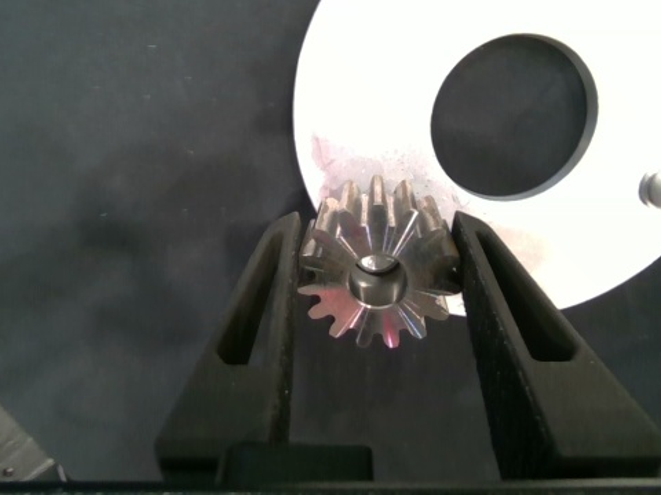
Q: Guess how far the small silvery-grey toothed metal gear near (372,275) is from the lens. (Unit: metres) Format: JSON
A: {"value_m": 0.116}
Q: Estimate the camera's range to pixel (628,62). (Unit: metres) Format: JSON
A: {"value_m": 0.129}
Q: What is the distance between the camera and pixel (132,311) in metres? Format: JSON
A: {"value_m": 0.183}
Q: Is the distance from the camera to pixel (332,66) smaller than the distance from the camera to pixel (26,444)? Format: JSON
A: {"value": true}
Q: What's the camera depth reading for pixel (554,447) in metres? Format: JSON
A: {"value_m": 0.062}
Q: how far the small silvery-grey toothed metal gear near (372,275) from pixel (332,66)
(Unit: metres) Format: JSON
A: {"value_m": 0.067}
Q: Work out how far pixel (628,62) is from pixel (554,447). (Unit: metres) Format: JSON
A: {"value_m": 0.119}
